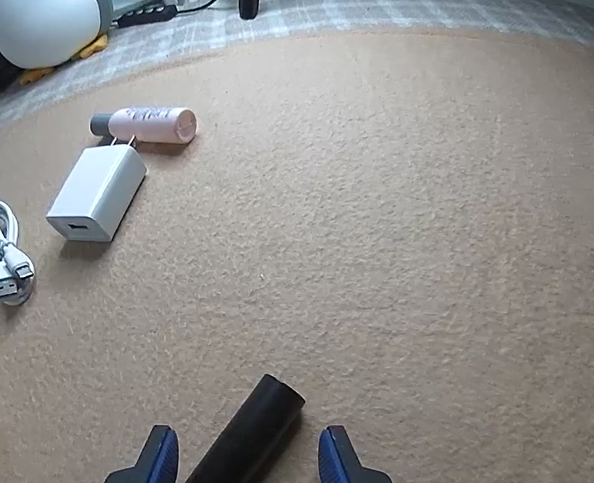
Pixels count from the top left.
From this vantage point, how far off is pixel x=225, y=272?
6.4in

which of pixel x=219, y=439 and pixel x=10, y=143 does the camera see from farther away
Pixel x=10, y=143

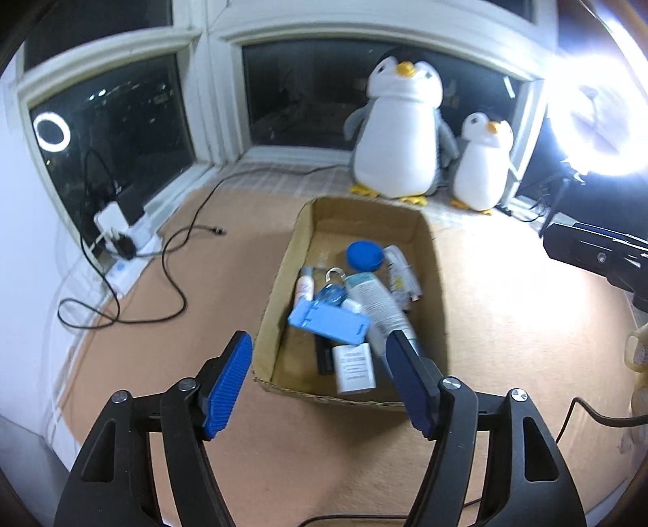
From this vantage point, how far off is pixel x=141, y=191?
15.7in

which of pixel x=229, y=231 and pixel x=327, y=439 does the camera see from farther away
Pixel x=229, y=231

